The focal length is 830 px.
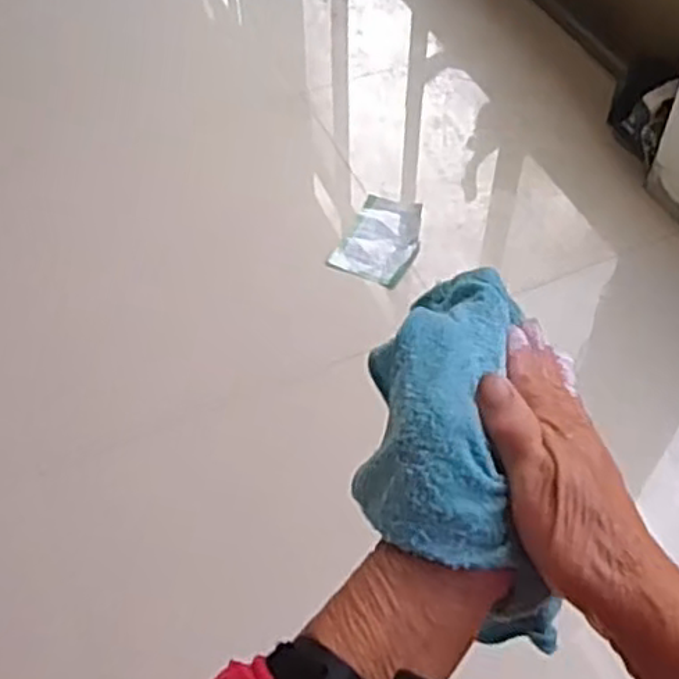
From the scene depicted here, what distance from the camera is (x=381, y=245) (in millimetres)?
1850

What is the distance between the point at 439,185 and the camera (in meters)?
1.967

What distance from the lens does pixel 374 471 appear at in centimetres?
41.0

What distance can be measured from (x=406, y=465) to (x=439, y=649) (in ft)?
0.252

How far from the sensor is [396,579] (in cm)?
37.5

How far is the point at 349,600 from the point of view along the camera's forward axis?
377 millimetres

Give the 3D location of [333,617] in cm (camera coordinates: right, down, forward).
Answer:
(-0.1, 11.6, 37.3)

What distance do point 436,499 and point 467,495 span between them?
1.4cm

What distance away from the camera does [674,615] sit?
1.091 feet

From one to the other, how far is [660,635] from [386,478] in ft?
0.426

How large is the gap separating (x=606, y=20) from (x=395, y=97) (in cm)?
69.4

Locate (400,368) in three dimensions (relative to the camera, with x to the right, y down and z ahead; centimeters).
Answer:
(3.1, 1.3, 41.3)

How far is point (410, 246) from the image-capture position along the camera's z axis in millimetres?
1860

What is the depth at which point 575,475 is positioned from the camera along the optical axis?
371 millimetres

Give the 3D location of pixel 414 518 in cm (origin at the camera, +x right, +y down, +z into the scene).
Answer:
(3.4, 7.6, 37.5)

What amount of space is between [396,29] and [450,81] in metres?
0.342

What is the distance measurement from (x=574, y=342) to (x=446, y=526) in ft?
7.154

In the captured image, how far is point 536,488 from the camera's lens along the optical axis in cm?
37.0
